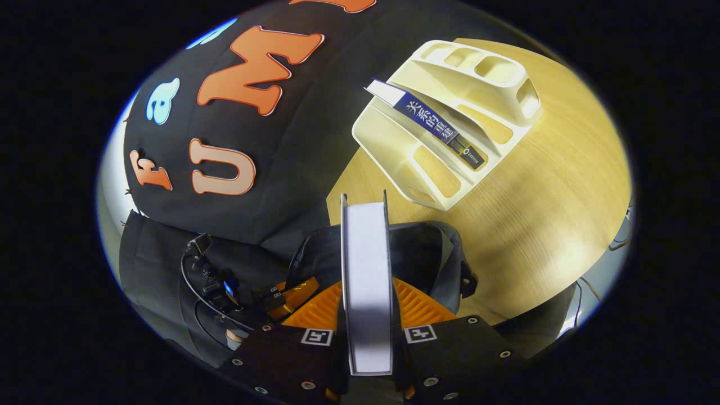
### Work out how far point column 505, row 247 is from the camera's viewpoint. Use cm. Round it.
Close to 24 centimeters.

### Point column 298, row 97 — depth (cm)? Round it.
Maybe 44 centimeters.

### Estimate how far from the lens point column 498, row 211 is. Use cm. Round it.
The camera is 27 centimeters from point column 498, row 211.

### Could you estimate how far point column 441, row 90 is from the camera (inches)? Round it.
13 inches or so.

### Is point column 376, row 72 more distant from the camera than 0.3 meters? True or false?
true

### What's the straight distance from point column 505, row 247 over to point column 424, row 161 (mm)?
Estimated: 307 millimeters.

